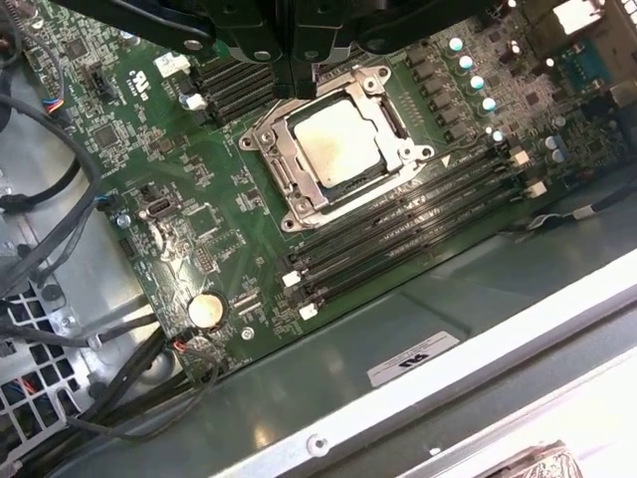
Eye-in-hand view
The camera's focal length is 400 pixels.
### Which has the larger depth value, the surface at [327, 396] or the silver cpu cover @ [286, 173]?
The silver cpu cover @ [286, 173] is further.

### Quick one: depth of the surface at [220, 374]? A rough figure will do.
That's 23 cm.

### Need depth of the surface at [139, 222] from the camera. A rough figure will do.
The depth is 24 cm.

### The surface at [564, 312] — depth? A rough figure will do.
Estimated at 9 cm.

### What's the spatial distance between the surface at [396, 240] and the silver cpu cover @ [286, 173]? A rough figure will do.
Estimated: 8 cm.

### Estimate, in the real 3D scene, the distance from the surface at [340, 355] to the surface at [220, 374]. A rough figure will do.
My estimate is 9 cm.

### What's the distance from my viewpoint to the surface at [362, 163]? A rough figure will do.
I'd estimate 23 cm.

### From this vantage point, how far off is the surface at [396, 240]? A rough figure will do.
24 cm or so.

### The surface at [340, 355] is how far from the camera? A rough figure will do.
17 cm, roughly.

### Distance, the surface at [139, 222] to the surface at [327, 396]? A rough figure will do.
Somewhere around 17 cm.

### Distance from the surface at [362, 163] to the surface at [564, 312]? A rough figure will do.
It comes to 16 cm.

